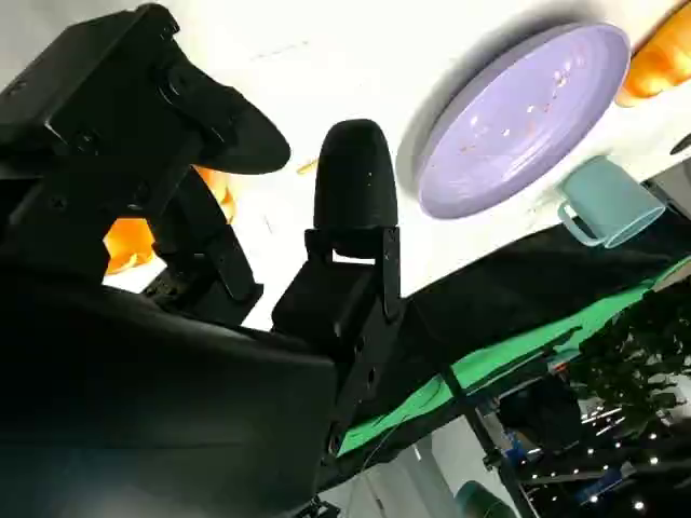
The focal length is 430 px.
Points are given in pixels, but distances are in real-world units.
Pixel (471, 150) and pixel (307, 138) sit about 0.163 meters from each other.
Along the camera's viewing axis, pixel (412, 117) is 0.299 meters out.
Between pixel (498, 373) and pixel (471, 150), the greater distance from the camera belongs to pixel (498, 373).
Pixel (615, 52) lies at roughly 0.317 meters from the camera.
